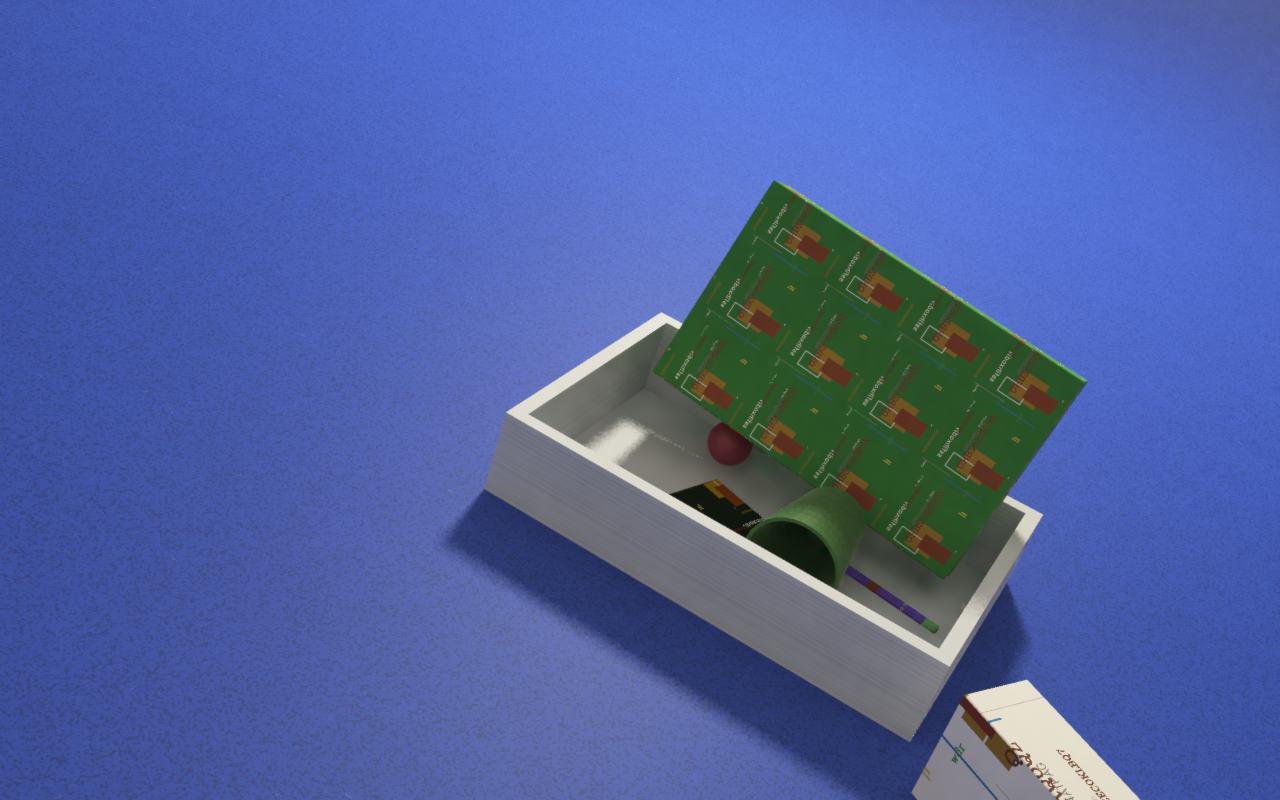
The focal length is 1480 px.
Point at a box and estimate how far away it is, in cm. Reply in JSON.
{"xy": [867, 377], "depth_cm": 121.0}
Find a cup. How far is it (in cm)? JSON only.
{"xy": [826, 521], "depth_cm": 113.0}
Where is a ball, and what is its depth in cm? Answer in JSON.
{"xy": [728, 445], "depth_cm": 127.6}
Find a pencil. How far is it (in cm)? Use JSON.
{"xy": [892, 599], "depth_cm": 119.2}
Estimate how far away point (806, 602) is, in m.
1.067
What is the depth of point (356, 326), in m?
1.326
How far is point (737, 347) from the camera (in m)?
1.247
